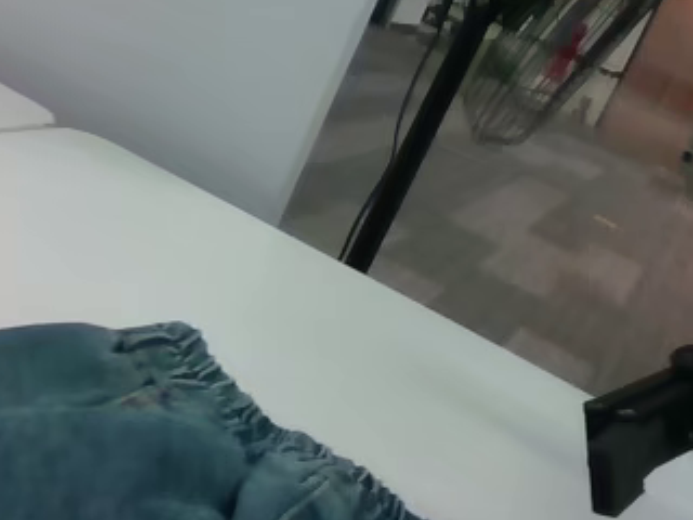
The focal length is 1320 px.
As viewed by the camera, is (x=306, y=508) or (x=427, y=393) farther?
(x=427, y=393)

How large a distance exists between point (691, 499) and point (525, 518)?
0.482ft

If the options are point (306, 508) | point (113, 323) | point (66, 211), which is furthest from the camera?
point (66, 211)

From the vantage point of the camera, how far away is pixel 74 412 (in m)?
0.408

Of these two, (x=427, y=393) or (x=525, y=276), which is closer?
(x=427, y=393)

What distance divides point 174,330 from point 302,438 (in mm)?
68

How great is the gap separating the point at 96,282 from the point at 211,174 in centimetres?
29.4

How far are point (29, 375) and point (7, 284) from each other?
127 mm

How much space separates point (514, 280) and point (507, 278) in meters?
0.019

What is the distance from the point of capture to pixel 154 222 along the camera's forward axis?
0.743 metres

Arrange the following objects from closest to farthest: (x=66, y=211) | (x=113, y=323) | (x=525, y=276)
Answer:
(x=113, y=323)
(x=66, y=211)
(x=525, y=276)

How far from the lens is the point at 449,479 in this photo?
573 mm

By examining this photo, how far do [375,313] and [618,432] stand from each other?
0.388 m

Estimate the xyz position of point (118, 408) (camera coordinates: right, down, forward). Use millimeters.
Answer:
(-72, 47, 423)

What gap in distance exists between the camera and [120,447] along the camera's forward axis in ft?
1.339

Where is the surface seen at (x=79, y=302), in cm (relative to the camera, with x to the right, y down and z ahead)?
(-11.9, 1.9, 59.2)

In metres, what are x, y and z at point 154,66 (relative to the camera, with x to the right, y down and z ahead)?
(-0.132, -0.134, 0.903)

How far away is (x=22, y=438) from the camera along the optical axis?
15.36 inches

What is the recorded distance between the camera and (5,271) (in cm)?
59.0

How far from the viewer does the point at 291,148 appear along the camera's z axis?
2.912 feet

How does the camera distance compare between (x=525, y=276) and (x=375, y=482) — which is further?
(x=525, y=276)

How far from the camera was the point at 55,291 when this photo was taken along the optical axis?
23.32 inches

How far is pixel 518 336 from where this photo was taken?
2749 millimetres
